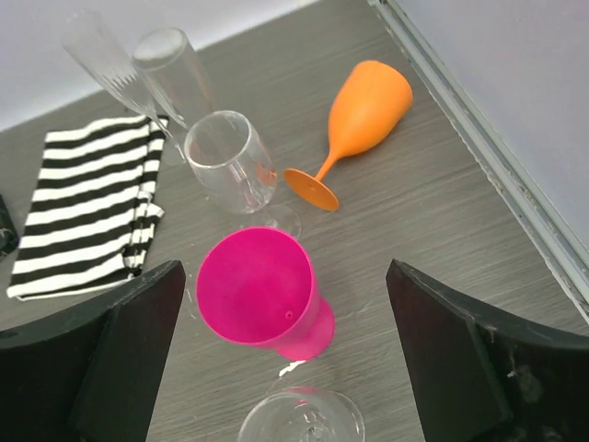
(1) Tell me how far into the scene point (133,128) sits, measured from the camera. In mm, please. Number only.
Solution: 568
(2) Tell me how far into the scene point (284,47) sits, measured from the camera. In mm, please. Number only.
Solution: 587
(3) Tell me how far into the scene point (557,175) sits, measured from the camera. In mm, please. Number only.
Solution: 391
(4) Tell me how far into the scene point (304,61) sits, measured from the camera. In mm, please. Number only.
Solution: 563
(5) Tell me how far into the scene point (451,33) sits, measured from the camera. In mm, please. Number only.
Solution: 490
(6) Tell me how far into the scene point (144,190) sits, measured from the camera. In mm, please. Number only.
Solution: 511
